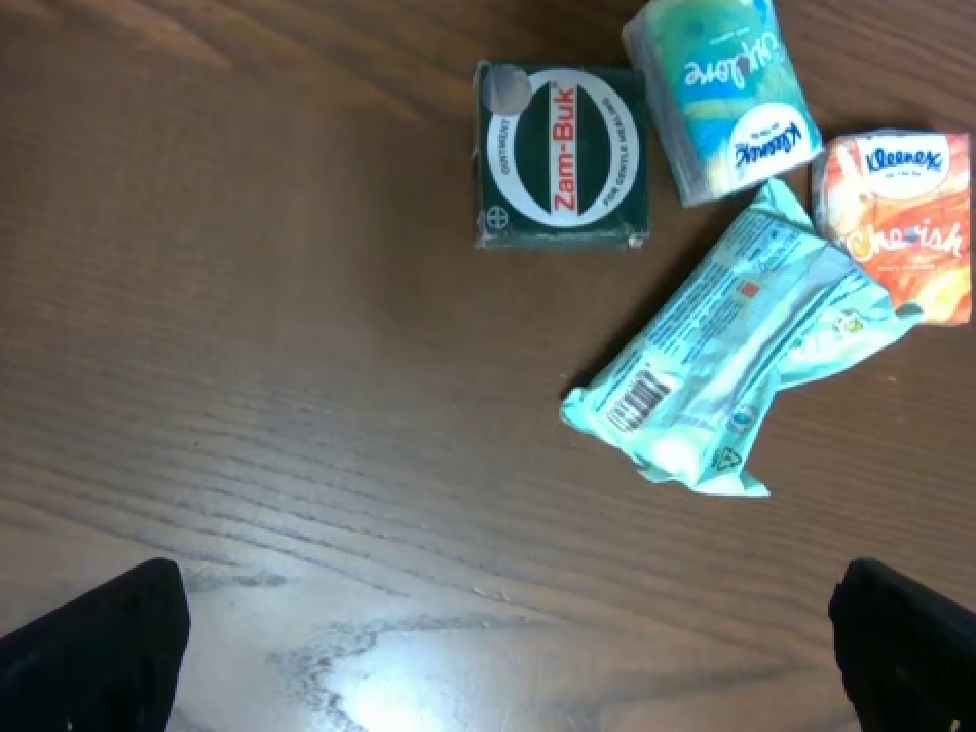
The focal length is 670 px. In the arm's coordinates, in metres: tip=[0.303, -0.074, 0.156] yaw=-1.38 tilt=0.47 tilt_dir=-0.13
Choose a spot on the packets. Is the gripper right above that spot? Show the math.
Packets: at (728, 350)
Where the gripper would land: (434, 445)
Offset right in the picture ≈ 0.102 m
Offset up in the picture ≈ 0.038 m
Picture right, in the arm's axes = (cos(yaw), sin(yaw)) = (cos(-1.38), sin(-1.38)) = (0.190, -0.982)
Picture up, in the arm's axes = (-sin(yaw), cos(yaw)) = (0.982, 0.190)
Move = offset right × picture right + offset up × picture up = 0.102 × (0.190, -0.982) + 0.038 × (0.982, 0.190) = (0.057, -0.093) m
Target = tip + move = (0.303, -0.074) + (0.057, -0.093) = (0.360, -0.167) m
Distance to move = √(0.057² + (-0.093)²) = 0.109 m
Lined up (within 0.02 m)? 0.109 ≥ 0.02, so no
